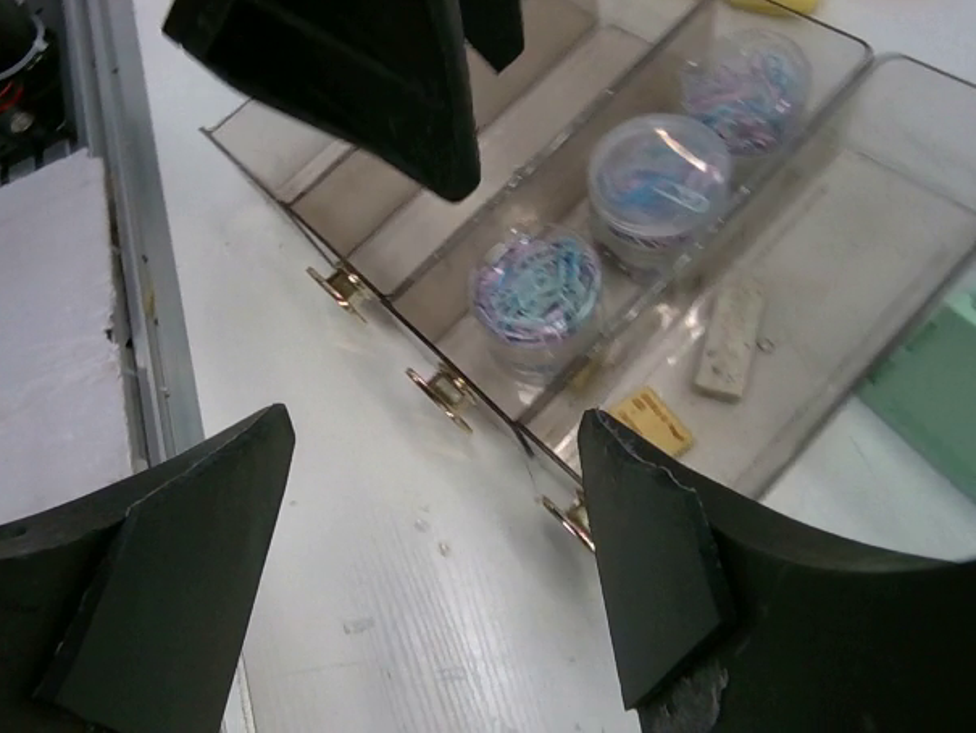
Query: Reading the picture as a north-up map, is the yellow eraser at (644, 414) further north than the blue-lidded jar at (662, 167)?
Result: no
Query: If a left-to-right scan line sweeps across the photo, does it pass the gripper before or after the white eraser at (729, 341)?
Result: before
